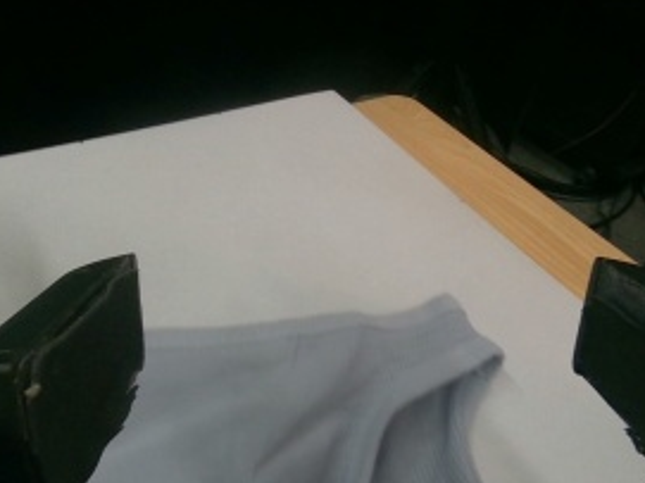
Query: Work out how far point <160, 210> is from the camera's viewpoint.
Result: About 37.6 cm
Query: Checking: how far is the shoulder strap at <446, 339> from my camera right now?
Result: About 27.3 cm
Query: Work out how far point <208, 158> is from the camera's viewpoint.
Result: About 43.0 cm
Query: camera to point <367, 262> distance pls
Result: About 35.7 cm
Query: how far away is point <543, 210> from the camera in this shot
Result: About 45.4 cm
